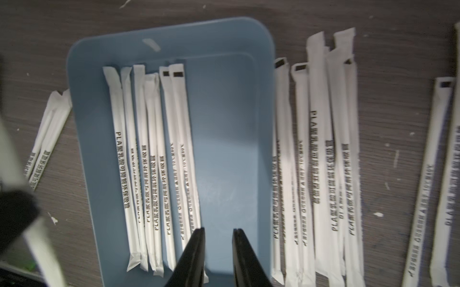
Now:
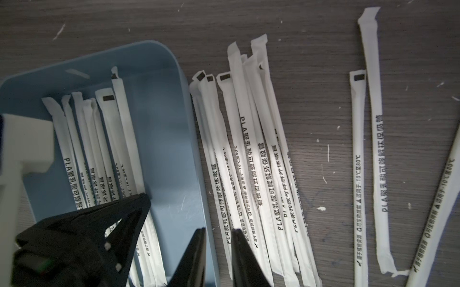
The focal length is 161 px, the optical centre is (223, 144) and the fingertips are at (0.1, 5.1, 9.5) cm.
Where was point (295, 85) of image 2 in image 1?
[374, 84]
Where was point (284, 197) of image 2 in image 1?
[344, 198]
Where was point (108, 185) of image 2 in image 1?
[159, 164]
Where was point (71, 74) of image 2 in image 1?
[144, 45]
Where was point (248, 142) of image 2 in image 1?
[315, 138]
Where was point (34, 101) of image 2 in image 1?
[95, 69]
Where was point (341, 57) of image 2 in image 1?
[429, 61]
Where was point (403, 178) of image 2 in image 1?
out of view
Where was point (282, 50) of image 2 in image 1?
[366, 47]
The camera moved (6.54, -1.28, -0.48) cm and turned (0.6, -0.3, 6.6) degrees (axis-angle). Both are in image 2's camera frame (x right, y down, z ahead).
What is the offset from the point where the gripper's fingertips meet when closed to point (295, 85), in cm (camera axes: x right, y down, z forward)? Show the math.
Same point in image 1: (374, 84)
Lens distortion: small
Without the rotation = (374, 84) rotated by (-0.6, 0.3, -6.6) degrees = (367, 69)
Parallax in x = 367 − 295 = 72 px
Pixels from centre = 367 − 223 = 144 px
Depth = (focal length × move right − pixels from centre × move ahead) / parallax = (161 × 6.54 − 144 × (-0.48)) / 72 = (1052.94 − (-69.12)) / 72 = 1122.06 / 72 = 15.6 cm
Right of the camera ≈ 7.0 cm
Down from the camera ≈ -5.3 cm
Offset = (right, down, depth) − fingertips = (7.0, -5.3, 15.6) − (0.1, 5.1, 9.5) = (6.9, -10.4, 6.1) cm
Is that point where the fingertips would close? no
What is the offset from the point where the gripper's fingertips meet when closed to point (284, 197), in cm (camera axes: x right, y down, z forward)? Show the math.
Same point in image 1: (344, 198)
Lens distortion: small
Without the rotation = (344, 198) rotated by (-0.6, 0.3, -6.6) degrees = (351, 186)
Parallax in x = 351 − 284 = 67 px
Pixels from centre = 351 − 223 = 128 px
Depth = (focal length × move right − pixels from centre × move ahead) / parallax = (161 × 6.54 − 128 × (-0.48)) / 67 = (1052.94 − (-61.44)) / 67 = 1114.38 / 67 = 16.6 cm
Right of the camera ≈ 6.3 cm
Down from the camera ≈ 5.1 cm
Offset = (right, down, depth) − fingertips = (6.3, 5.1, 16.6) − (0.1, 5.1, 9.5) = (6.2, 0.0, 7.1) cm
Is that point where the fingertips would close? no
